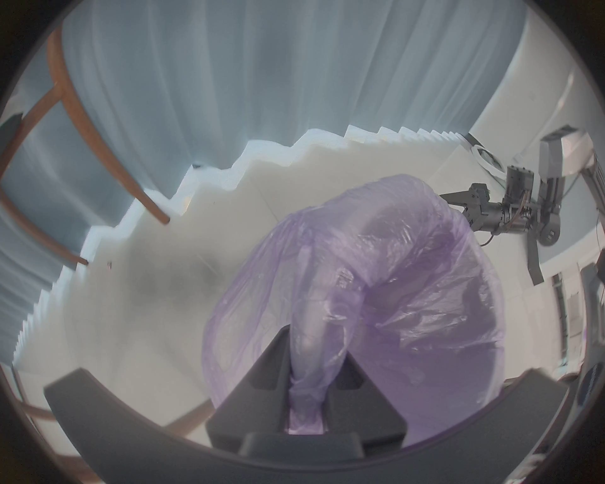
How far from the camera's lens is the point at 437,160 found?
2.187 feet

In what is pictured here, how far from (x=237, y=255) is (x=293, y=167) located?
0.337m

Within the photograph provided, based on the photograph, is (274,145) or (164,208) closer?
(164,208)

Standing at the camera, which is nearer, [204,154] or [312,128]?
[204,154]

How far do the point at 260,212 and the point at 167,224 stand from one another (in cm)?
28.3

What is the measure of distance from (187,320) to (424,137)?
4.649 ft

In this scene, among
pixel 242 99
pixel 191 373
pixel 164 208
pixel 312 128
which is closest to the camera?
pixel 191 373

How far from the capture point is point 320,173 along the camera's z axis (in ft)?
1.660

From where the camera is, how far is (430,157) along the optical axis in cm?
66.9

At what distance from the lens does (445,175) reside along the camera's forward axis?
0.614 metres

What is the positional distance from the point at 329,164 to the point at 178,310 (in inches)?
24.38

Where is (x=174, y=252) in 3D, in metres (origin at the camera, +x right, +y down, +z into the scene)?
(-0.336, 0.027, 0.359)

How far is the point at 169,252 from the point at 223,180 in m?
0.267

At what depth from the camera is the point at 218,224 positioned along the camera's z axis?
1.316ft

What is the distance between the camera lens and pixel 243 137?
408mm

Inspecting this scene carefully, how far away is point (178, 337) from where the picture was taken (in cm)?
27.9

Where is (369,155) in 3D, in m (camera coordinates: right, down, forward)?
(0.269, -0.353, 0.585)

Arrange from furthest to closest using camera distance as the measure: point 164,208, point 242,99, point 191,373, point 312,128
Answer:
point 312,128 > point 164,208 > point 242,99 > point 191,373

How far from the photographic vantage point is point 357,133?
2.079ft

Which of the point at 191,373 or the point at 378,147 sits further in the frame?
the point at 378,147

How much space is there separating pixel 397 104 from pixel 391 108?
44mm

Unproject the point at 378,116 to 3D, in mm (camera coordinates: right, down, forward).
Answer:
(320, -533, 541)

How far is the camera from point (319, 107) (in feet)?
1.481
